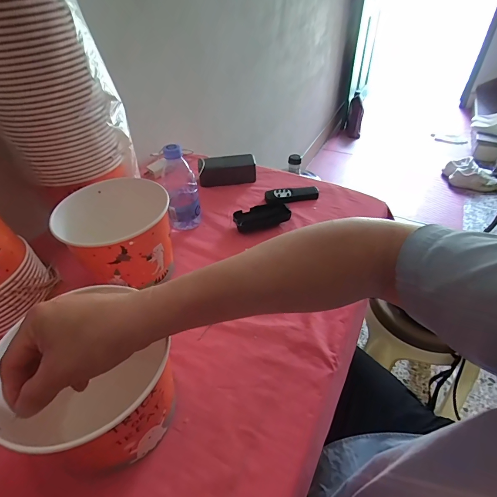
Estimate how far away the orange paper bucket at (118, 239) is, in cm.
52.2
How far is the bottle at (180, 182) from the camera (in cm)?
60.3
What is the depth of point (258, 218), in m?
0.63
